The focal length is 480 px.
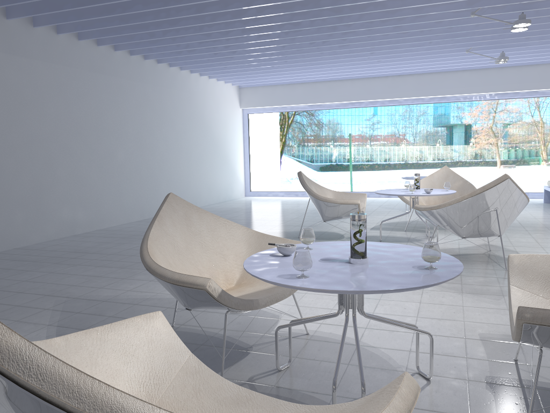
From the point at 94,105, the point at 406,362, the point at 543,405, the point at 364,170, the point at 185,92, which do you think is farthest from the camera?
the point at 364,170

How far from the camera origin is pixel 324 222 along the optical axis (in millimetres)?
6559

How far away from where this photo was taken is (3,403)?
2.41ft

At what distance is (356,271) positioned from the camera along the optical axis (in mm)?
1677

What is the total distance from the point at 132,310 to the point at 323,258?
1.60 metres

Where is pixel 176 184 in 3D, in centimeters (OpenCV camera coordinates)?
(-171, -38, 829)

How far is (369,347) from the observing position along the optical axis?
2332 mm

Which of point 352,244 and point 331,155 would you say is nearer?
point 352,244

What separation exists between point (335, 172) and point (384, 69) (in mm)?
3555

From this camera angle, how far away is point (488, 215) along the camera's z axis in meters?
3.87

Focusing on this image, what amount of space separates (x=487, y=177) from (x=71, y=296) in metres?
9.74

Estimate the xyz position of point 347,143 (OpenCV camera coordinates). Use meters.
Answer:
(1.78, -1.54, 11.74)

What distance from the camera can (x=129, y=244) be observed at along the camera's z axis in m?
5.26

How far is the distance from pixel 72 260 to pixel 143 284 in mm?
1313

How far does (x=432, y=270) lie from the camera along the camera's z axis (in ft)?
5.47

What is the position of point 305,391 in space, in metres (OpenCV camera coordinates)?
(0.12, 0.74, 1.92)

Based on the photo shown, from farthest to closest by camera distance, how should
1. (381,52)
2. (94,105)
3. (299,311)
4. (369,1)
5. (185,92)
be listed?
(185,92) → (381,52) → (94,105) → (369,1) → (299,311)

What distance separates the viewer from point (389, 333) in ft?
8.24

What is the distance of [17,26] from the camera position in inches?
206

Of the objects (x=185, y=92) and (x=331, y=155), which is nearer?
(x=185, y=92)

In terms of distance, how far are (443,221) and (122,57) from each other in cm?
515

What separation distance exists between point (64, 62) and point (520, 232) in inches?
228

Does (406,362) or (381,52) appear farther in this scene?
(381,52)
